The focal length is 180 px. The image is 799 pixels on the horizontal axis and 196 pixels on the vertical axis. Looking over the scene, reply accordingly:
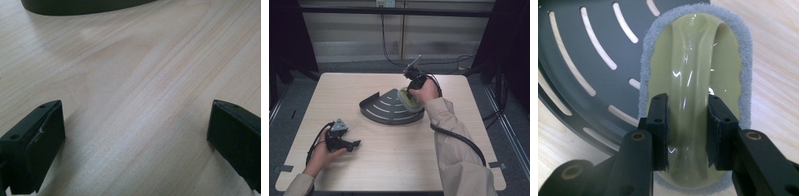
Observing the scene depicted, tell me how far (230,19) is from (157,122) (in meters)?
0.119

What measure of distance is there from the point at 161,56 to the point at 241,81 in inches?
2.48

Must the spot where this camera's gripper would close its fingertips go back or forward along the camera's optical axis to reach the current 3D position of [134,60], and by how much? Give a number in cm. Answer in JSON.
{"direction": "forward", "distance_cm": 2.5}

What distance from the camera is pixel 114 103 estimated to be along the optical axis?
0.404 ft

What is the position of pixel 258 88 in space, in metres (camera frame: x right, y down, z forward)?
(0.095, -0.007, 0.137)

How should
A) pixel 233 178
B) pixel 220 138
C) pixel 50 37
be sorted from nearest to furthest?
pixel 220 138 → pixel 233 178 → pixel 50 37

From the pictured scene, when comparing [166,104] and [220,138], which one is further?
[166,104]

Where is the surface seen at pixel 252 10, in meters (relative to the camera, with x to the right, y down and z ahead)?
(0.112, -0.081, 0.169)

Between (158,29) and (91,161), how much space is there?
0.118 meters

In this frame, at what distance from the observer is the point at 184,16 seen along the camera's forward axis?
0.162 meters

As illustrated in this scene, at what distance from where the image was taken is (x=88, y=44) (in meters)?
0.142

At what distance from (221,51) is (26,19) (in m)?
0.168

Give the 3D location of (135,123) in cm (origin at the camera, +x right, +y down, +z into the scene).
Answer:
(0.3, 1.7, 11.8)

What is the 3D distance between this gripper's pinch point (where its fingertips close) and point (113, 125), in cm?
1.8

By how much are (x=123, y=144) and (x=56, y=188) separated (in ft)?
0.152

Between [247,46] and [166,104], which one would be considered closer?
[166,104]

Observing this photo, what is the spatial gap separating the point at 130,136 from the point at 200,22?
0.119 m

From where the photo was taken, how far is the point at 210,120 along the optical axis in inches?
3.72

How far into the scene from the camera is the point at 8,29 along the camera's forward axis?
143 mm

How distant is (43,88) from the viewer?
124mm

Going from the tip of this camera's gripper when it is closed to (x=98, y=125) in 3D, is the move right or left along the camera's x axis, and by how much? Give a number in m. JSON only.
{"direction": "left", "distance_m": 0.024}

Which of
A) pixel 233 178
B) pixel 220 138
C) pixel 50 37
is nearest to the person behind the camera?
pixel 220 138

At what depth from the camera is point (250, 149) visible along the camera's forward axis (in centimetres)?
7.1

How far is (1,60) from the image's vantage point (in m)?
0.130

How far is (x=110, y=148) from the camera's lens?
110 mm

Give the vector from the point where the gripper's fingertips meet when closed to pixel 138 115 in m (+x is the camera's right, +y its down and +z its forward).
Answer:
(0.003, 0.004, 0.007)
